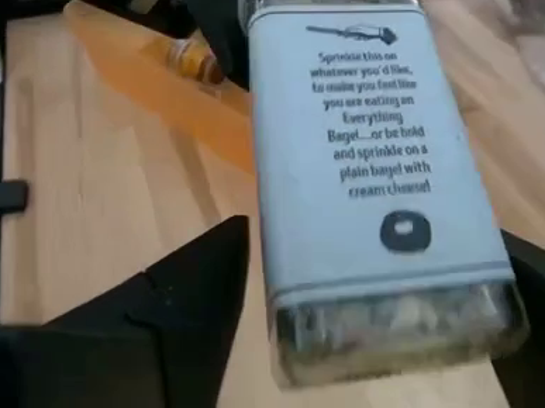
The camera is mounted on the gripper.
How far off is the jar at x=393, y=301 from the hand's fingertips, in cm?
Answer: 4.0 cm
